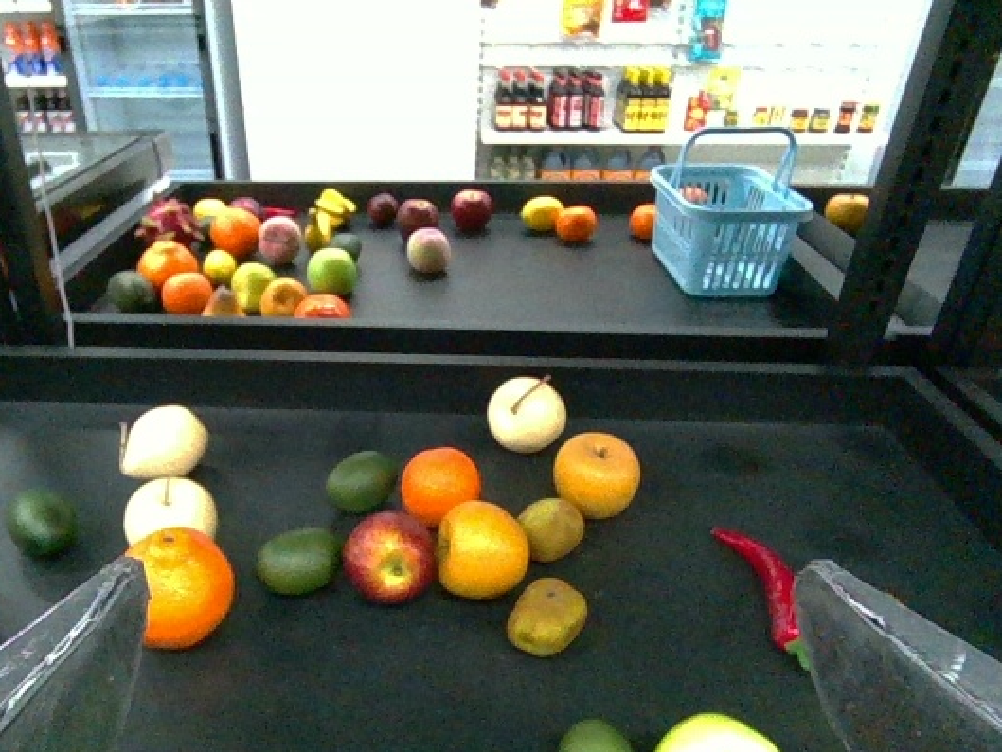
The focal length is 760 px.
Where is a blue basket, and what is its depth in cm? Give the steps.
Position in the image: (720, 228)
Endpoints: (658, 213), (811, 213)
Span in the image = 811 - 658 = 153 px
Actual span ≈ 27.0 cm
Depth = focal length × actual span / span in the image = 760 × 27.0 / 153 = 134.1 cm
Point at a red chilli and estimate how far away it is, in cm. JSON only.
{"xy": [775, 578], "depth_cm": 66.8}
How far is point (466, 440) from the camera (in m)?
0.90
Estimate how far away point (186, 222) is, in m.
1.51
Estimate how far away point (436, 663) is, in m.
0.61
